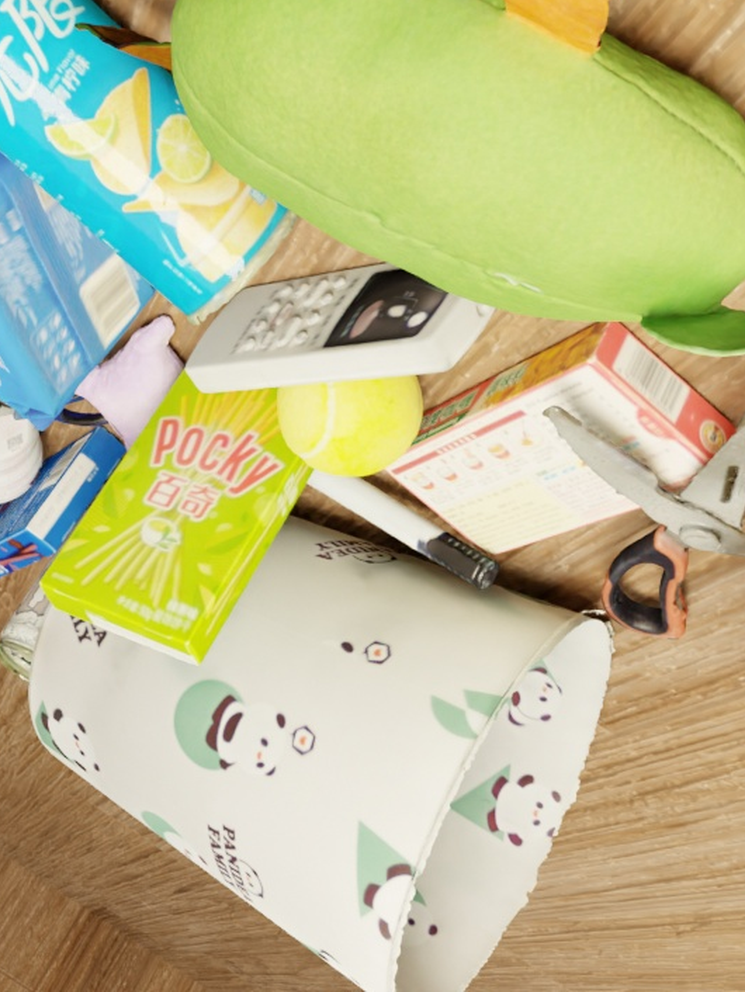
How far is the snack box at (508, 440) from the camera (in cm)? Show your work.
Edges: (428, 508), (683, 377)
Actual size across the view ≈ 12.6 cm
Size in pixels = sqrt((683 - 428)^2 + (508 - 377)^2) = 287 px
Focal length ≈ 1290 px
Distance = focal length * actual size / size in pixels = 1290 * 12.6 / 287 = 56.6 cm
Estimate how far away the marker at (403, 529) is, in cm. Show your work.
Edges: (317, 471), (495, 579)
Actual size across the view ≈ 10.5 cm
Size in pixels = sqrt((495 - 317)^2 + (579 - 471)^2) = 208 px
Distance = focal length * actual size / size in pixels = 1290 * 10.5 / 208 = 65.1 cm
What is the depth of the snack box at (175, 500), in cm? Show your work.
Edges: (273, 390), (126, 638)
Actual size across the view ≈ 13.9 cm
Size in pixels = sqrt((273 - 126)^2 + (638 - 390)^2) = 288 px
Distance = focal length * actual size / size in pixels = 1290 * 13.9 / 288 = 62.3 cm
